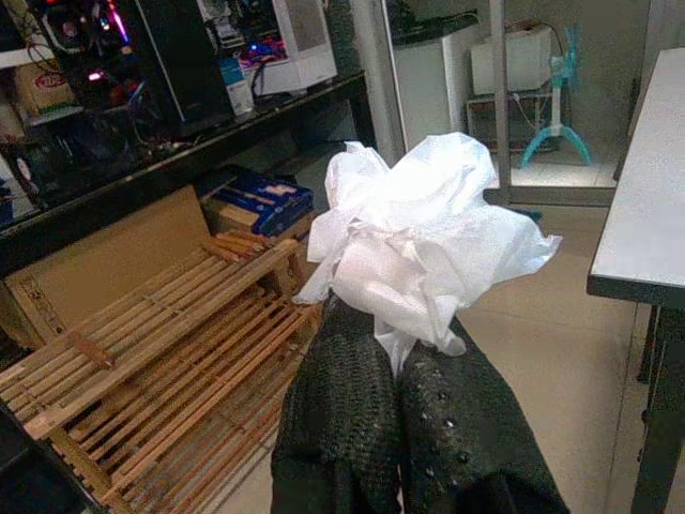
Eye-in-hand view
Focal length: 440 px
Taking depth into account, the crumpled white tissue seen at (422,242) and pixel (113,104) are 129.3 centimeters apart.
As far as I can tell, pixel (223,349) is 99.8 centimeters from the camera.
Along the camera's viewing axis, the crumpled white tissue seen at (422,242) is 7.2 centimeters out.
The range from the camera to pixel (201,212) is 125.2 centimeters.
Looking at pixel (89,220) and pixel (113,104), what sits nearer the lens is pixel (89,220).
